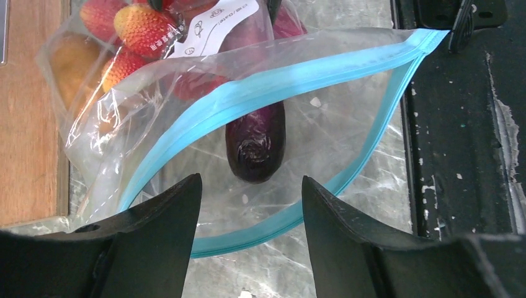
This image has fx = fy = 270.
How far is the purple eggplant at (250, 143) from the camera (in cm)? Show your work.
True size ≈ 4.2 cm
Edge pixels: (226, 144), (285, 142)
Size in pixels = √((285 - 226)² + (144 - 142)²) = 59 px
Distance from the camera = focal length × true size / size in pixels = 270 × 4.2 / 59 = 19.2 cm
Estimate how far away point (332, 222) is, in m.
0.085
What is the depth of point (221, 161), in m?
0.240
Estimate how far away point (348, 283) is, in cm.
6.9
